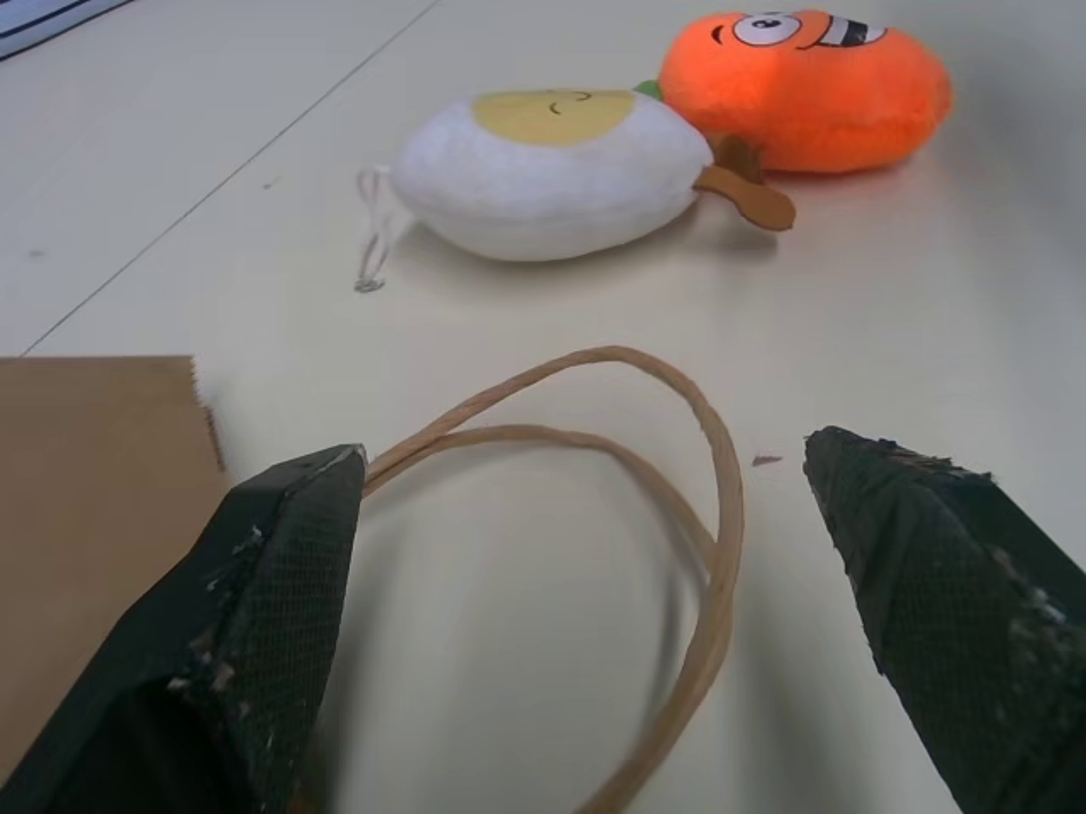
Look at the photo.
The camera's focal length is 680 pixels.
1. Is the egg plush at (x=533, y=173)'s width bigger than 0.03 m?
yes
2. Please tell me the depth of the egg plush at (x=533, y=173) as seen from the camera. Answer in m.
0.184 m
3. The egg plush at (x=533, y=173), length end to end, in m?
0.116 m
